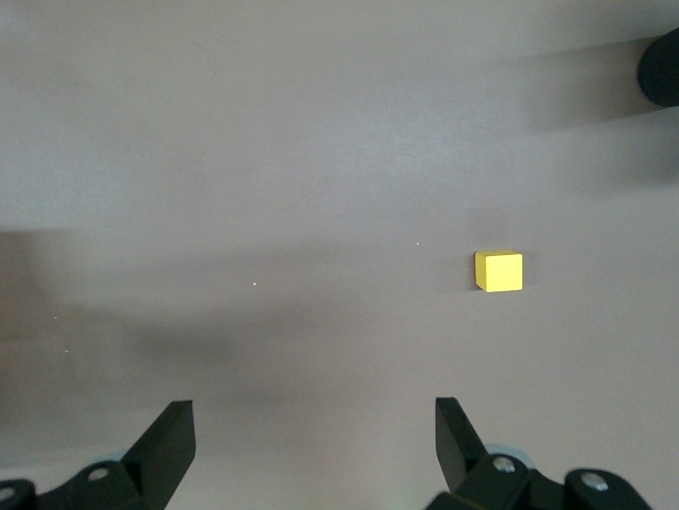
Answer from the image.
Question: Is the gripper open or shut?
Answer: The gripper is open, with its two fingers spread apart.

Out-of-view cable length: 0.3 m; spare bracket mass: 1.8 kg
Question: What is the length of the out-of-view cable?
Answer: The out-of-view cable is 0.3 m long.

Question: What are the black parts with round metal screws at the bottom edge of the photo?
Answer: Gripper fingers

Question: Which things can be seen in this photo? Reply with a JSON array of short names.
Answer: ["yellow cube", "black gripper fingers", "dark rounded object", "grey surface"]

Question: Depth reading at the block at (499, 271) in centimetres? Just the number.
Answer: 55.3

